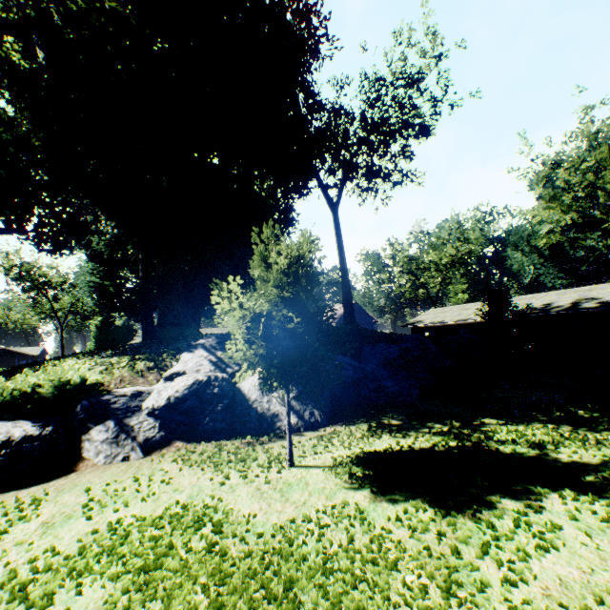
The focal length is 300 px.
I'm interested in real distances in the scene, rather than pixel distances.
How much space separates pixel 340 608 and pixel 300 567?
2.12ft

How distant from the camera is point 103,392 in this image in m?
8.48

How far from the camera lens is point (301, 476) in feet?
19.0

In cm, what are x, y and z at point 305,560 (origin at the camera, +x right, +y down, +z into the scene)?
(1, 297, 354)

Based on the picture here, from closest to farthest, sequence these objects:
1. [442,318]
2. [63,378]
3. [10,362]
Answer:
1. [63,378]
2. [442,318]
3. [10,362]

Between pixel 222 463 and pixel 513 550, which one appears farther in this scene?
pixel 222 463

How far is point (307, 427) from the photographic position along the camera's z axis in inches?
343

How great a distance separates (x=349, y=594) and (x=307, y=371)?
3.66 m

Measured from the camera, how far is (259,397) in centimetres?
915

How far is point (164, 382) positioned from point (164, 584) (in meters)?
7.14

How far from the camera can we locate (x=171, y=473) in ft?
20.8

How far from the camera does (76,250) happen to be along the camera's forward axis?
2511 cm

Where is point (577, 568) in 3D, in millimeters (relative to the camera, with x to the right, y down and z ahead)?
(2826, 2737, 3168)

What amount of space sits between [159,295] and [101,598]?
2345 centimetres

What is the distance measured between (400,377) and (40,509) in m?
11.1

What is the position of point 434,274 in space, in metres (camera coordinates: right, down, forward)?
(25.59, -6.14, 60.44)

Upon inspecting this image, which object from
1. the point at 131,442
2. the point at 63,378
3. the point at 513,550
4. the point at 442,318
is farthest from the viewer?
the point at 442,318

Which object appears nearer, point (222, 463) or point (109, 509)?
point (109, 509)

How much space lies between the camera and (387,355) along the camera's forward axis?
13.1 metres

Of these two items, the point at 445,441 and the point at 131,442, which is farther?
the point at 131,442

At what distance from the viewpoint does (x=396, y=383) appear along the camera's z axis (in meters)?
11.7

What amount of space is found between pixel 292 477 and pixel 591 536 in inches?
167

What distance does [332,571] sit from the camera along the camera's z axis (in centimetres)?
332
